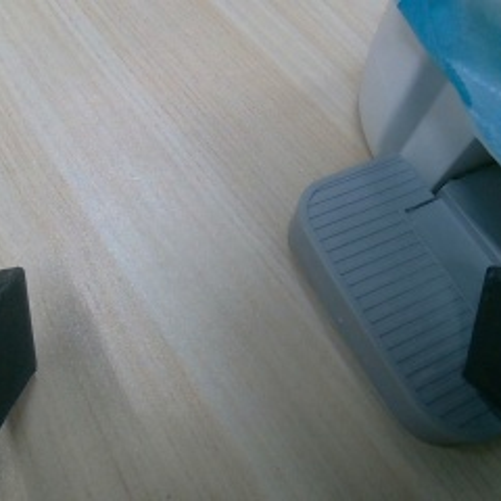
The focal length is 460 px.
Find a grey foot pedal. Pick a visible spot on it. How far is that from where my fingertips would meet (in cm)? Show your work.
Where the fingertips would meet: at (241, 276), depth ≈ 11.2 cm
Grey foot pedal: at (401, 307), depth ≈ 10.0 cm
Ahead = object depth − fingertip depth = 10.0 − 11.2 = -1.2 cm
Right of the fingertips ≈ 3.5 cm
Down from the fingertips ≈ 0.6 cm
Total distance = √(ahead² + right² + down²) = √((-1.2)² + 3.5² + 0.6²) = 3.7 cm
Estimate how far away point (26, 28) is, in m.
0.149
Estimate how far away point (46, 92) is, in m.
0.137
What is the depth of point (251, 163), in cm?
13.3
